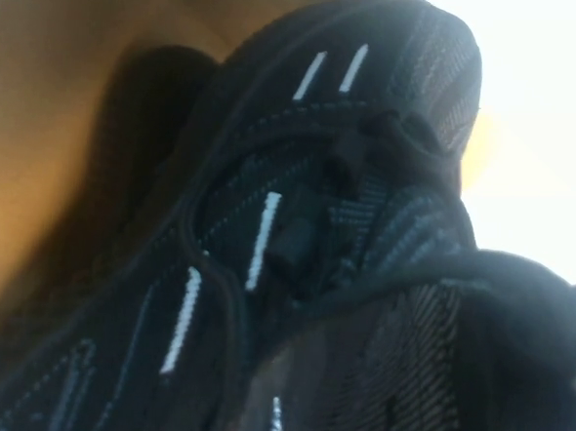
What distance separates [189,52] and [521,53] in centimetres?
40.2

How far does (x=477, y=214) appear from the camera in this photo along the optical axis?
1.727 ft

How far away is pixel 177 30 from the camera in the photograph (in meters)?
0.297

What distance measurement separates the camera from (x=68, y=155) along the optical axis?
26.2 centimetres

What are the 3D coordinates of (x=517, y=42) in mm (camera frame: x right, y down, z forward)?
(227, -171, 592)

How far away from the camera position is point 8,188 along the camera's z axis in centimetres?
24.3

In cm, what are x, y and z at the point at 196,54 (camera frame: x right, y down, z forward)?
(-4.7, -8.4, 30.7)

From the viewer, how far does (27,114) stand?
24.5 cm

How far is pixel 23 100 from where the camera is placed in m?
0.242

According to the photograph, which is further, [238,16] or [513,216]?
[513,216]

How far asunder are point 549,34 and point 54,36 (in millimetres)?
490

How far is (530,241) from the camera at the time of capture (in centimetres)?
49.1

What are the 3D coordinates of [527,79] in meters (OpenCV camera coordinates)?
(0.227, -0.129, 0.566)

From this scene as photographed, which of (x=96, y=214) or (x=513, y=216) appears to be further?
(x=513, y=216)

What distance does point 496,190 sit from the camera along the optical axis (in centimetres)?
52.7

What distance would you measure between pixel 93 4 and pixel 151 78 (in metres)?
0.043

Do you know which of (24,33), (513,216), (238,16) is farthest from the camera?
(513,216)

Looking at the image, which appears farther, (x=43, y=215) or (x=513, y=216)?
(x=513, y=216)

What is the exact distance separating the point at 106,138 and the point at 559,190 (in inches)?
15.12

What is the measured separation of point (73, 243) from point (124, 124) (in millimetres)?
61

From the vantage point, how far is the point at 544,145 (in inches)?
20.68

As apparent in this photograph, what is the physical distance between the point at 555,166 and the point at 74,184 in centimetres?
40.8

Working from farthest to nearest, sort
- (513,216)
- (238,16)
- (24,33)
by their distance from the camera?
(513,216), (238,16), (24,33)
